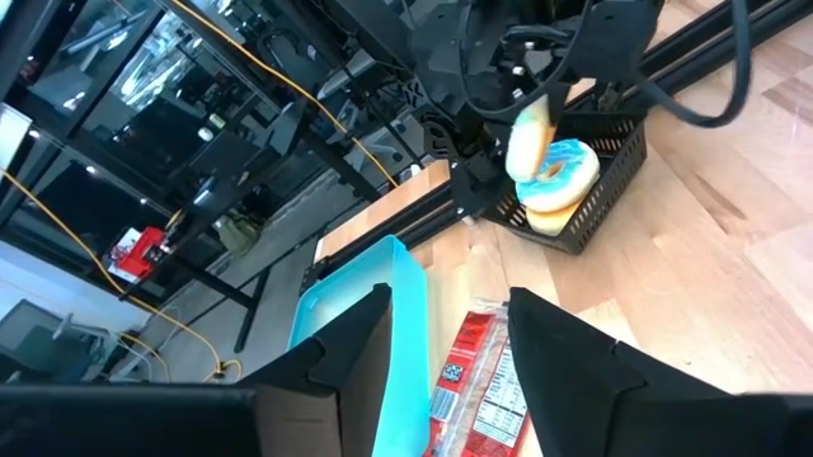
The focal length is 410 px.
fingertips to the basket at (x=611, y=131), full move in tool frame pls
I need it in cm.
Answer: right: 19.7, then up: 1.0, then forward: 33.9
In the photo, does the teal bin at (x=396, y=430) appear to the left of the hand?
Answer: yes
Give me the depth of the teal bin. I need it in cm. Digits only.
Answer: 34.9
